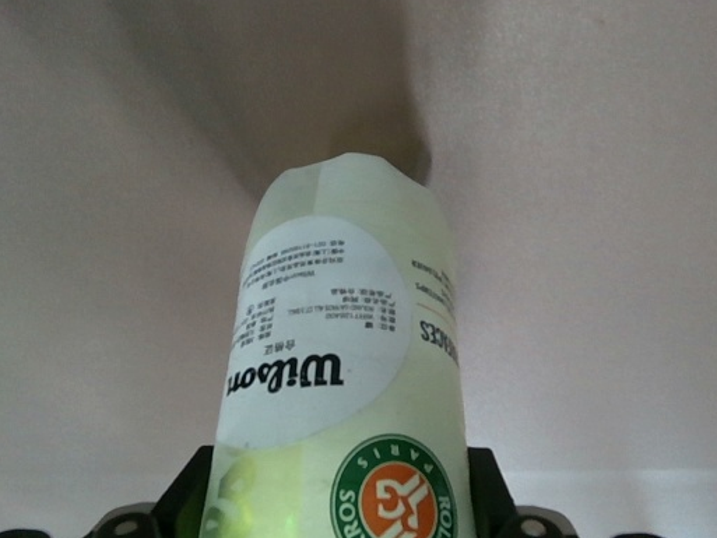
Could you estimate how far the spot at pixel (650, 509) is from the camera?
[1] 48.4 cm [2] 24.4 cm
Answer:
1
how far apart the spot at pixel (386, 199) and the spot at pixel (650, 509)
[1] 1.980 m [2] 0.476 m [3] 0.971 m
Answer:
2
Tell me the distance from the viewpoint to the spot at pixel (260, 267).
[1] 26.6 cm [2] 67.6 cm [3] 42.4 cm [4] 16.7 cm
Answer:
4
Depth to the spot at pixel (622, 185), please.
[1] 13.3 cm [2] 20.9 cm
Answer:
2
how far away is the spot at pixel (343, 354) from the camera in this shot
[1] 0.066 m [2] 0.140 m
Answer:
2
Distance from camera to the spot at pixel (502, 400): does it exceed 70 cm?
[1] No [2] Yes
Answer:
1
